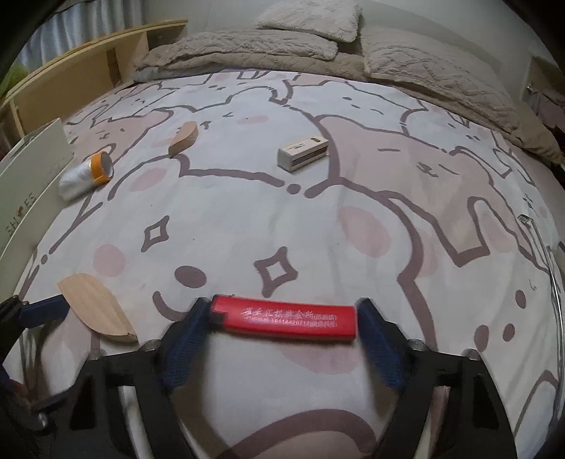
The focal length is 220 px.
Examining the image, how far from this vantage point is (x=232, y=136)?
247 mm

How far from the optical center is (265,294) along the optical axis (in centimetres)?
12.3

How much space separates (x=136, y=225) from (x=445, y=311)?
24.8 centimetres

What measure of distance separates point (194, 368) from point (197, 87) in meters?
0.622

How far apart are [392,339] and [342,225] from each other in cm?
9.8

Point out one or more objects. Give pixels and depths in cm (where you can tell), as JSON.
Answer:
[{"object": "red lighter", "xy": [286, 319], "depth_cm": 10.3}, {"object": "wooden shelf", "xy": [88, 63]}]

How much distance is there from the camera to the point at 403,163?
223mm

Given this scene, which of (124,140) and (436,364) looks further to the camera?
(124,140)

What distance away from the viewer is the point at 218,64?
0.537 metres

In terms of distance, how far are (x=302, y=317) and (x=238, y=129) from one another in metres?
0.255

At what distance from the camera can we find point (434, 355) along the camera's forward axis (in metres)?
0.060

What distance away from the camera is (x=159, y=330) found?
0.347 ft

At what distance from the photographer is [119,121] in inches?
13.98

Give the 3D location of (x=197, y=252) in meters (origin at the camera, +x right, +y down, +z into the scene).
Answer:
(-0.060, 0.007, 0.140)

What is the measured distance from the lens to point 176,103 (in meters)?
0.378

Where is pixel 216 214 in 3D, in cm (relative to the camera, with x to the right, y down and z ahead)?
(-5.3, -2.2, 16.3)

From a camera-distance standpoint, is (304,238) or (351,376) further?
(304,238)

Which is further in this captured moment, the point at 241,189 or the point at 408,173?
the point at 408,173
